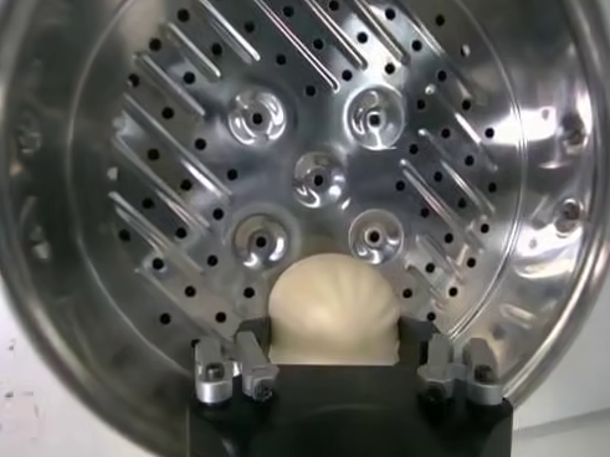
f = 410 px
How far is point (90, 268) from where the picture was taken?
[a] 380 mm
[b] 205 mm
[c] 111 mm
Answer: b
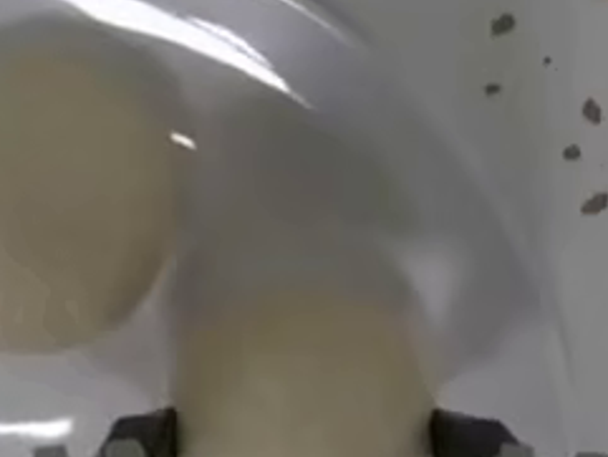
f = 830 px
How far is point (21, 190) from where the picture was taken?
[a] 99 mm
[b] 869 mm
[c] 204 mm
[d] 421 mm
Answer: c
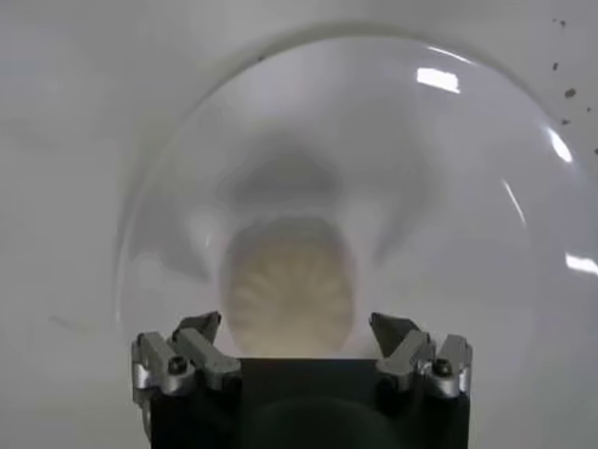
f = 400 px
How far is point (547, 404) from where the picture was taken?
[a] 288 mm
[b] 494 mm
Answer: a
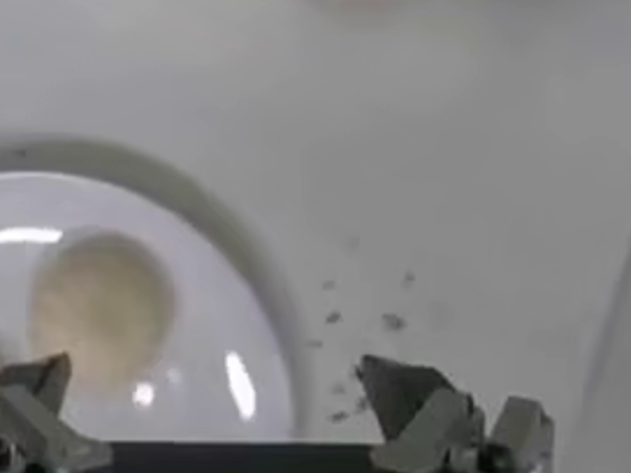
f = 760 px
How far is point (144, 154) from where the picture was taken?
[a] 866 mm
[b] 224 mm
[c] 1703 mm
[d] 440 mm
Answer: d
